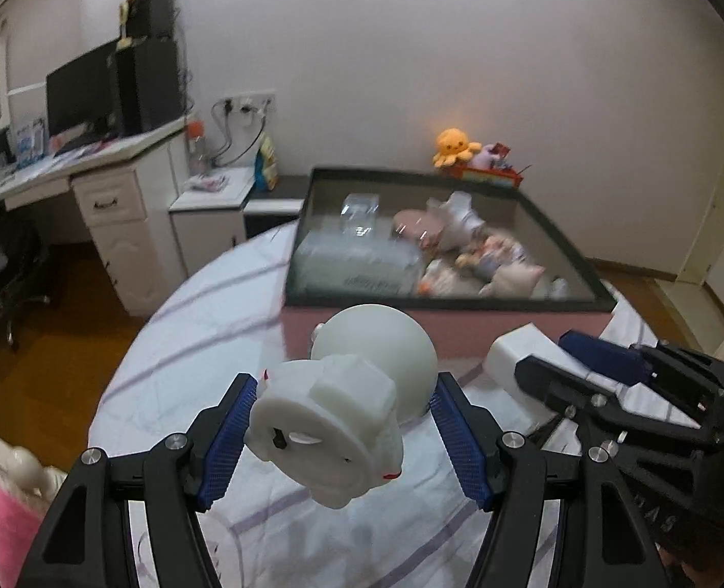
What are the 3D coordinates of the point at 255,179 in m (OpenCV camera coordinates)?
(-0.412, -0.450, 1.122)

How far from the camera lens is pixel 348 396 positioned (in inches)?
2.96

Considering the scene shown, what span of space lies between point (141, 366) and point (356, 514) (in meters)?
0.176

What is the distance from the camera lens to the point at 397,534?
0.414 feet

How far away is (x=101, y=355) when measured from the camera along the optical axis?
3.039 ft

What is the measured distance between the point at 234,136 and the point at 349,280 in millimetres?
1250

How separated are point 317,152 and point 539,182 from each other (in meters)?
1.109

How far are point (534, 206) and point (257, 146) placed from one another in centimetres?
117.9

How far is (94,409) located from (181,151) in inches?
40.49

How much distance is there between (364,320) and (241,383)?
4.7cm

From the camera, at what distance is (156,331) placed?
21.0 centimetres

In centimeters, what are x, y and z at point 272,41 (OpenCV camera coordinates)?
(-32.6, -98.9, 89.7)

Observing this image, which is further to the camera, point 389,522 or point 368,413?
point 389,522

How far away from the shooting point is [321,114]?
3.701 ft

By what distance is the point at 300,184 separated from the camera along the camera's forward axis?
1.210m

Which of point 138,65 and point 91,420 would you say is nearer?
point 138,65

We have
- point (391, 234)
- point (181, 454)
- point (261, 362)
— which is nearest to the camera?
point (181, 454)

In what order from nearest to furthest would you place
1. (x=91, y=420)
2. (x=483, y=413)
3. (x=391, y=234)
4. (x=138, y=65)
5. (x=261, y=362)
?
(x=483, y=413) < (x=261, y=362) < (x=391, y=234) < (x=138, y=65) < (x=91, y=420)

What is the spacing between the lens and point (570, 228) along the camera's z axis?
1.538 meters

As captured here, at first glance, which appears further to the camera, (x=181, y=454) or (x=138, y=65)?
(x=138, y=65)

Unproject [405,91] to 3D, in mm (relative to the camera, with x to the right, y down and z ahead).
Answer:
(188, -822, 1080)

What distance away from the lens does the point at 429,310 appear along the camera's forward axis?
0.191 metres

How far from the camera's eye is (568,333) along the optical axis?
14.3cm
